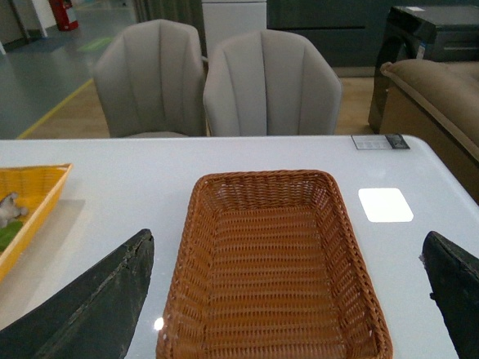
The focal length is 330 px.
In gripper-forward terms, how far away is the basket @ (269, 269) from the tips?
27 cm
